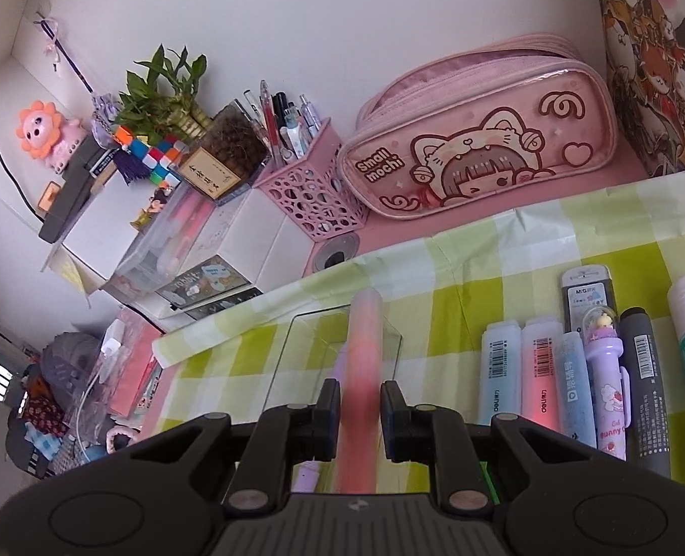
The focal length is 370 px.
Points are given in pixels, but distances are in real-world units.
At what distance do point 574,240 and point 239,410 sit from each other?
12.49 inches

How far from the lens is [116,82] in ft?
1.14

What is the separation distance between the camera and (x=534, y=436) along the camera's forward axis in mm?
73

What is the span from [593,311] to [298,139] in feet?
0.89

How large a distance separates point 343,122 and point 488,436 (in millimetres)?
355

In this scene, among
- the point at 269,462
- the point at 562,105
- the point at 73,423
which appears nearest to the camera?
the point at 269,462

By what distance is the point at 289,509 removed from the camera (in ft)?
0.17

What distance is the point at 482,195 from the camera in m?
0.29

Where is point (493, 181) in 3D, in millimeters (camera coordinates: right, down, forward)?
(118, -78, 272)

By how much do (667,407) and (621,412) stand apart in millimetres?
32

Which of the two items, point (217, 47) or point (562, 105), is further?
point (217, 47)

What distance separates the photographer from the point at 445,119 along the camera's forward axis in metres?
0.24

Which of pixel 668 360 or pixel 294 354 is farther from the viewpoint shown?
pixel 294 354

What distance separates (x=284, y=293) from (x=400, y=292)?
4.20 inches

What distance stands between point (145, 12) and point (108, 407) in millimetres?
617

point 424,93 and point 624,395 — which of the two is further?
point 424,93

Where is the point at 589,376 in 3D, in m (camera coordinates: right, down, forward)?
(0.120, 0.046, 0.149)

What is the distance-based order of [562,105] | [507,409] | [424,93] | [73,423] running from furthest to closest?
[73,423], [424,93], [562,105], [507,409]

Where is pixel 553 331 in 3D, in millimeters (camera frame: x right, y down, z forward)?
(116, 28, 182)

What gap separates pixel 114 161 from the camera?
1.233 feet

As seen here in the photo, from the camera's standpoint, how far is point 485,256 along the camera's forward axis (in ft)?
0.85

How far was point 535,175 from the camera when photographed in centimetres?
25.7

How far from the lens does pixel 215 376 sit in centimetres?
39.3
